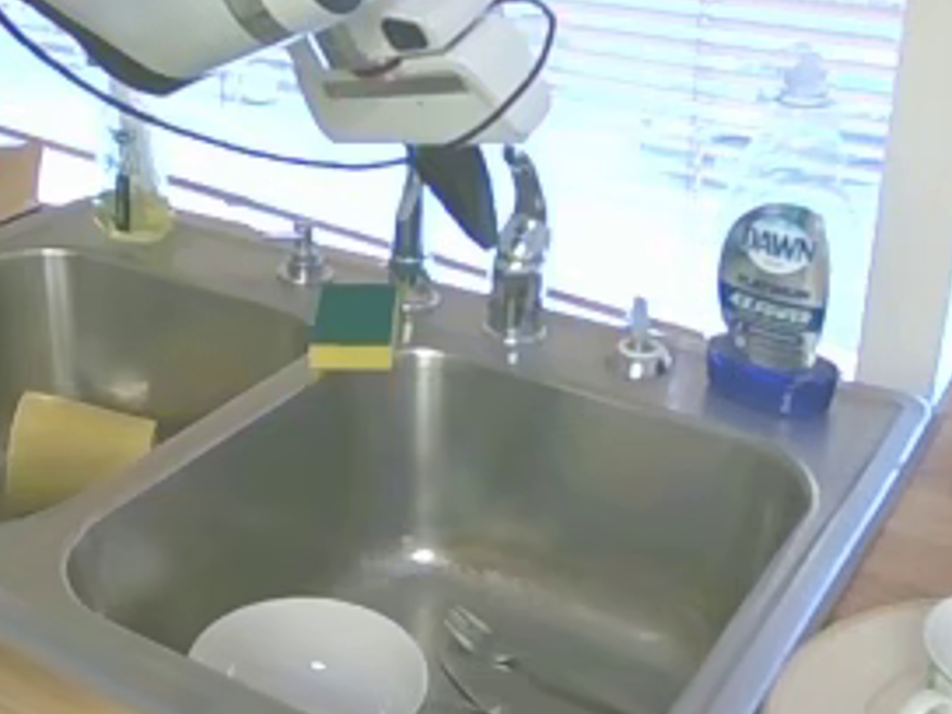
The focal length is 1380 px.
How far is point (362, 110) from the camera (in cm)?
93.4
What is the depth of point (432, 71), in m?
0.859
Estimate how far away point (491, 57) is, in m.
0.821
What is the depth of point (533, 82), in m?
0.839
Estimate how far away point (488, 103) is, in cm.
84.0
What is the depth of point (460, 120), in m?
0.870
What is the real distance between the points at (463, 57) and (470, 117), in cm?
5.4
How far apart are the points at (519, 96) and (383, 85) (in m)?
0.109
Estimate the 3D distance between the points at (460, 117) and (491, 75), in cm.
5.3
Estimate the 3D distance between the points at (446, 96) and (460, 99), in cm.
1.1
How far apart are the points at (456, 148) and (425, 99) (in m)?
0.045
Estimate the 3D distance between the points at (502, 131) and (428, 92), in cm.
5.7
